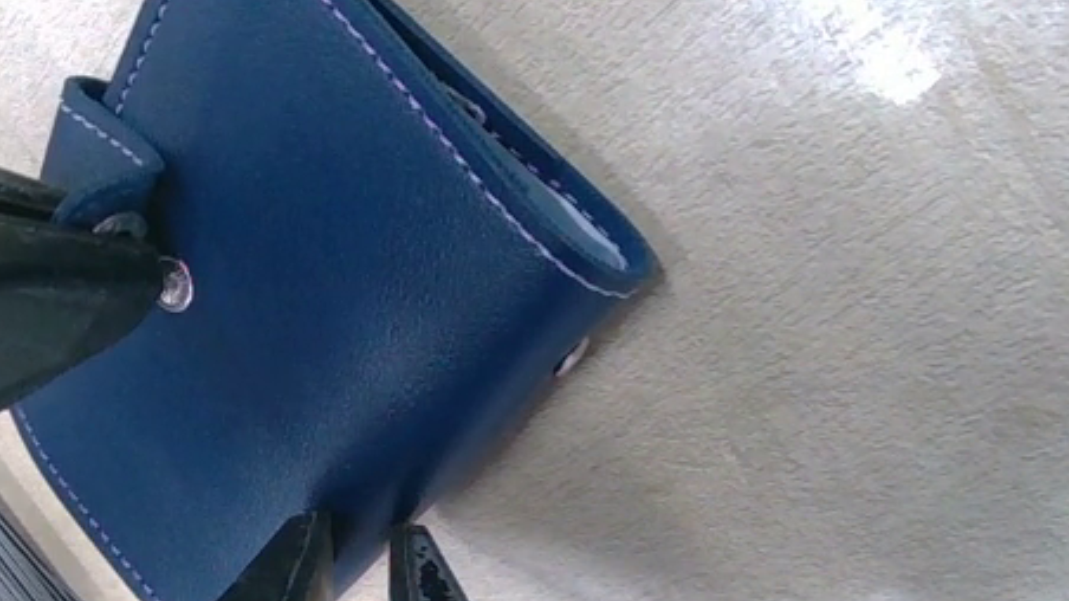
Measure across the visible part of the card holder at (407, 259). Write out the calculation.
Physical size ≈ 8.0 cm
Edge pixels: (59, 111), (461, 477)
Size in the image = √((461 - 59)² + (477 - 111)²) = 544 px
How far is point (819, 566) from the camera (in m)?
0.129
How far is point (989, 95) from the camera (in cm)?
10.3
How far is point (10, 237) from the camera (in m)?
0.123
